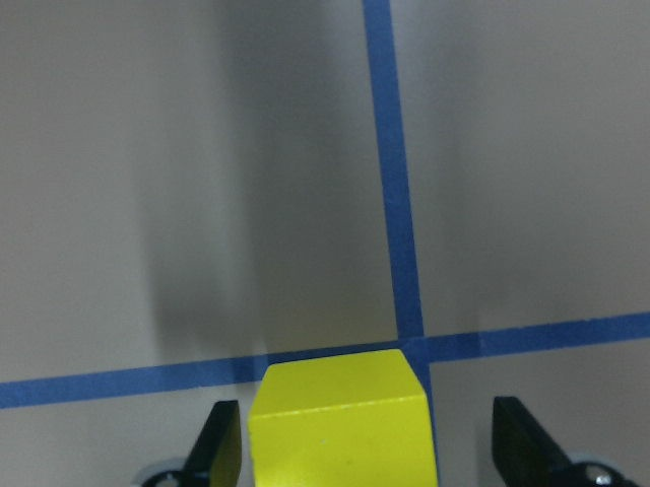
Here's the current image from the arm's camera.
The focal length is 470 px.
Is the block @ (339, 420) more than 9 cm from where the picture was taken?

yes

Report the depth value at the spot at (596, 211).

17.4 cm or so.

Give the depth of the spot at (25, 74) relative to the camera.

About 17.2 cm from the camera.

